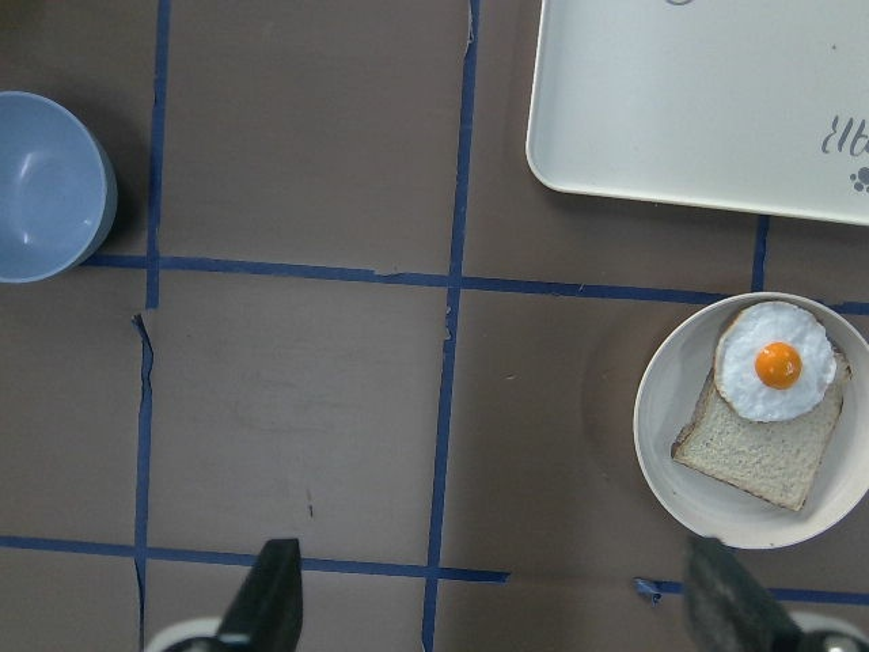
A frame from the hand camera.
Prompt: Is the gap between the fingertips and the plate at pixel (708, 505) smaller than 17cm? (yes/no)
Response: no

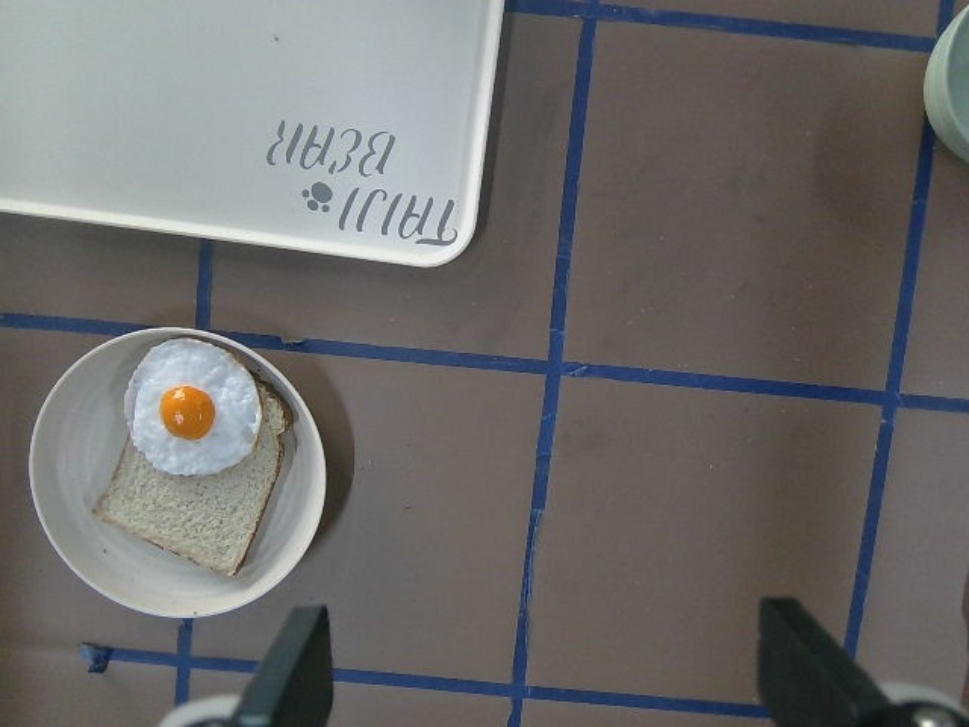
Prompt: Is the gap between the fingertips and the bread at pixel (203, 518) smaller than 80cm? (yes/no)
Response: yes

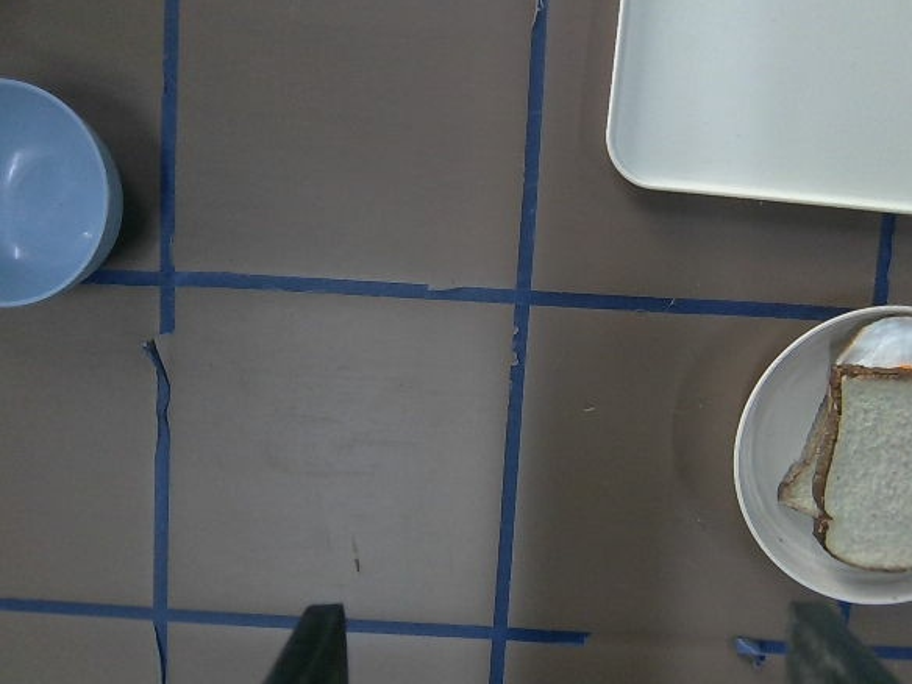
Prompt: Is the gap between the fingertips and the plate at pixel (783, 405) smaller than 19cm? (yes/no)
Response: no

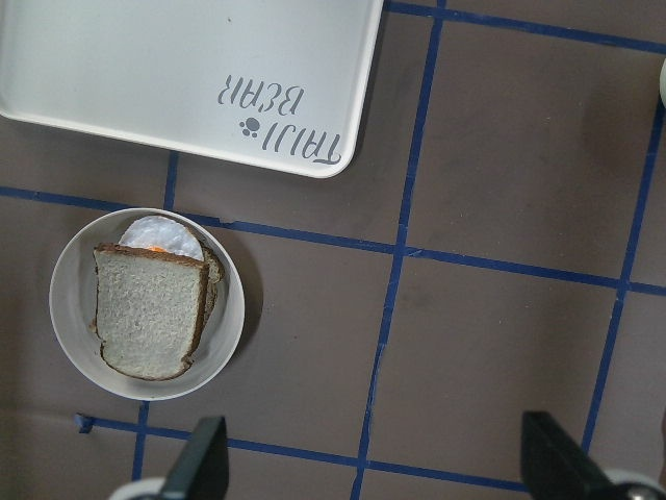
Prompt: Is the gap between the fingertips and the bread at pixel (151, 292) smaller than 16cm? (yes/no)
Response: no

